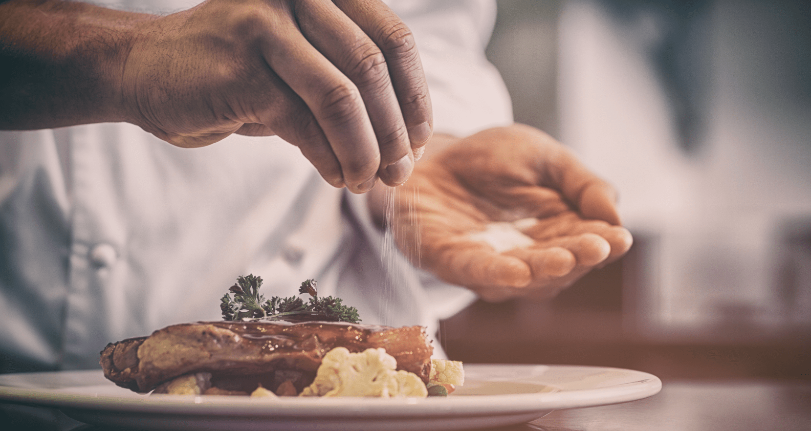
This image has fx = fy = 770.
**how far behind the point at column 383, row 82, depth-wise, is the parsley garnish at column 281, row 306?
A) 3.6 centimetres
B) 2.2 centimetres
C) 6.0 centimetres
D) 1.3 centimetres**
C)

**how far behind the point at column 327, row 43, depth-wise, is the point at column 35, row 166?
A) 32.0 centimetres
B) 8.6 centimetres
C) 16.6 centimetres
D) 61.5 centimetres**
C)

**Work out how far the cauliflower floret at column 364, row 377 is from the camera's viewpoint.
A) 58.4 centimetres
B) 14.4 centimetres
C) 29.0 centimetres**
C)

**The browned meat closer than 67 centimetres to the lens?
A) Yes
B) No**
A)

**Is the point at column 357, row 169 more than 50 centimetres from where the picture was taken?
A) Yes
B) No**
B)

**How distant is the parsley garnish at column 281, row 306 from the browned meat at column 253, row 348?
A) 2.4 centimetres
B) 4.5 centimetres
C) 8.6 centimetres
D) 1.2 centimetres**
B)

**In the actual world, the point at column 327, row 43 is how far from the cauliflower floret at column 364, row 377?
A) 12.7 centimetres
B) 26.3 centimetres**
A)

